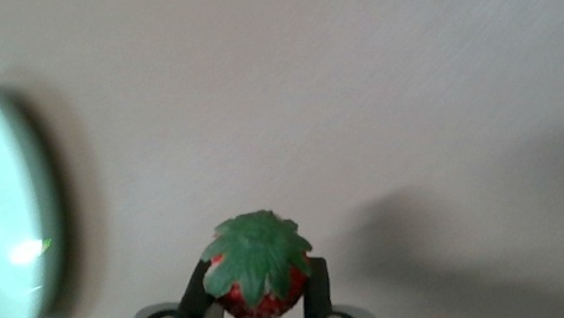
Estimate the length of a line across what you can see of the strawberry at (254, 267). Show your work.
True size: about 3.3 cm
Edge pixels: (231, 313), (281, 217)
Size in the image = sqrt((281 - 231)^2 + (313 - 217)^2) = 108 px
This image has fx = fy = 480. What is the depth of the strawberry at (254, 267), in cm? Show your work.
Distance = focal length * true size / size in the image = 480 * 3.3 / 108 = 14.7 cm
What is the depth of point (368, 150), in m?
0.188
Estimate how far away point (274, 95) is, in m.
0.214
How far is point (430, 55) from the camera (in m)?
0.170
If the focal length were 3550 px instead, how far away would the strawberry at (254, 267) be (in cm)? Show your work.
Distance = focal length * true size / size in the image = 3550 * 3.3 / 108 = 108.5 cm
